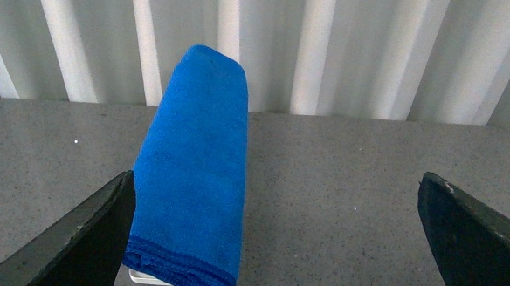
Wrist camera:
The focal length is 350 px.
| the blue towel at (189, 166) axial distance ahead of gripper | 0.18 m |
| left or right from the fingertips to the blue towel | left |
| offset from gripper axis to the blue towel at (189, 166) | left 0.06 m, down 0.14 m |
